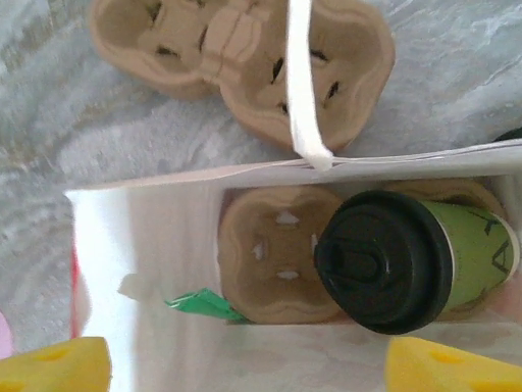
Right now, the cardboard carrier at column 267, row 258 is 10.4 inches from the gripper tips.
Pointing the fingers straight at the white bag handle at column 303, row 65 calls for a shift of 0.4 inches to the right and 2.5 inches up.
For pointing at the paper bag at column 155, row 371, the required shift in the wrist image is down.
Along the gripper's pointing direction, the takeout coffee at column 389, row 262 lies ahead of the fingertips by 4.9 inches.
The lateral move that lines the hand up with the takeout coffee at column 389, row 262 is 3.2 inches to the right.
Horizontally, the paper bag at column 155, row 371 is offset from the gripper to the left.
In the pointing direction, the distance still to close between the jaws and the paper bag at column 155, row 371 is 1.6 inches.
